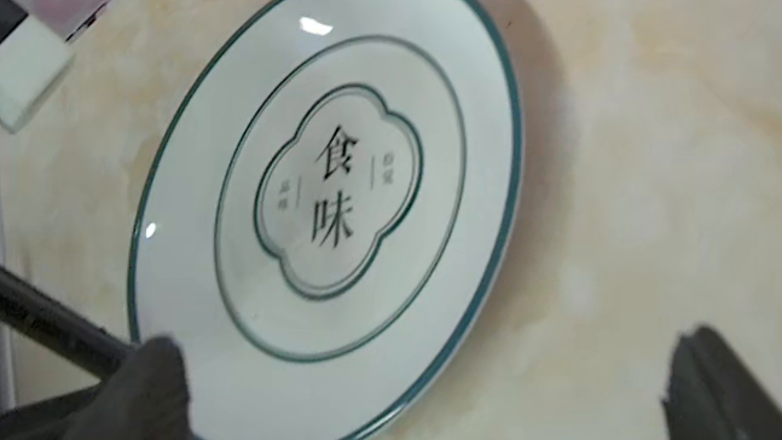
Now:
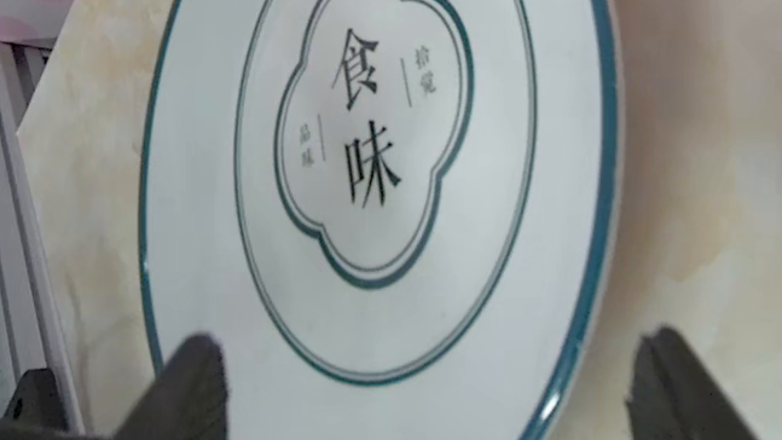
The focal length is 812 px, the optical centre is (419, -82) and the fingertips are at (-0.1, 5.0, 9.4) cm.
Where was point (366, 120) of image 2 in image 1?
[336, 189]
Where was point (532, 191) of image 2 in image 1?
[439, 265]
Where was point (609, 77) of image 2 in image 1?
[510, 202]
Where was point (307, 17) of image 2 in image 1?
[307, 108]
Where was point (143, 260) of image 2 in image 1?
[132, 243]
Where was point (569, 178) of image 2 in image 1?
[467, 257]
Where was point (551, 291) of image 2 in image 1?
[440, 318]
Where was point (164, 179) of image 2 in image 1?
[162, 191]
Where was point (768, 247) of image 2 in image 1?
[572, 320]
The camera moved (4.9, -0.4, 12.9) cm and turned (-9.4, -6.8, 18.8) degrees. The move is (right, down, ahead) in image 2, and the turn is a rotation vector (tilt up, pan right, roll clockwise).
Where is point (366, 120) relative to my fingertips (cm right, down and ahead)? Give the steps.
Same point in image 1: (336, 189)
Lens distortion: small, but non-square pixels can throw off triangulation
Depth by eye: about 23.8 cm
Right of the camera: about -1.5 cm
Down from the camera: about 5.5 cm
From the fingertips = (right, down, depth) - fingertips = (-1.5, 5.5, 23.8) - (-0.1, 5.0, 9.4) = (-1.4, 0.5, 14.4) cm
Between the fingers? no
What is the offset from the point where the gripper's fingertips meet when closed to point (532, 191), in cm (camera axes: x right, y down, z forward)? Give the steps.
Same point in image 1: (439, 265)
Lens distortion: small, but non-square pixels can throw off triangulation
Depth by eye: about 18.9 cm
Right of the camera: about 2.6 cm
Down from the camera: about 5.9 cm
From the fingertips = (right, down, depth) - fingertips = (2.6, 5.9, 18.9) - (-0.1, 5.0, 9.4) = (2.7, 0.9, 9.5) cm
Between the fingers? no
